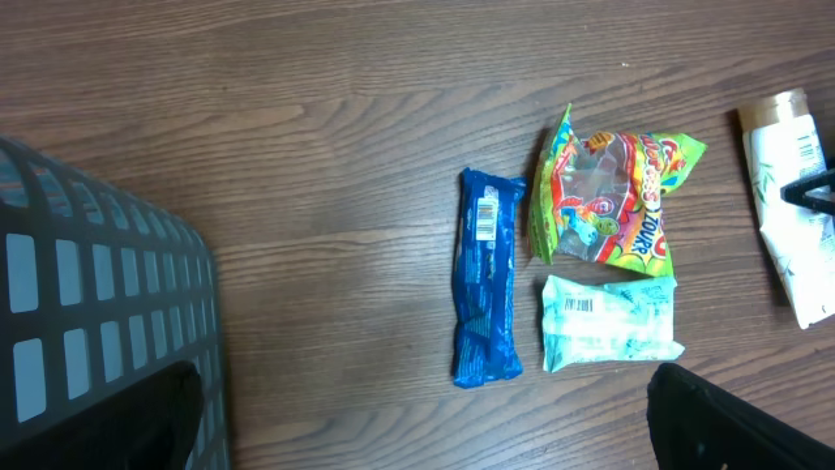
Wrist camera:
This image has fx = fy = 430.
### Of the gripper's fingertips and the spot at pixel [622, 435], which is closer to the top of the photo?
The gripper's fingertips.

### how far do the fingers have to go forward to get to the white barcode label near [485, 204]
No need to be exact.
About 0.27m.

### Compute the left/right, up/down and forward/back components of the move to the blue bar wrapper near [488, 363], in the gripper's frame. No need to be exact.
Right by 0.06m, down by 0.18m, forward by 0.20m.

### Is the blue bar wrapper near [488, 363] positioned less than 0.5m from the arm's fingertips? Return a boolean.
True

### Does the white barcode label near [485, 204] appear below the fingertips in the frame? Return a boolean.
False.

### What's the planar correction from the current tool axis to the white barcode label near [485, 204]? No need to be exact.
Right by 0.06m, down by 0.06m.

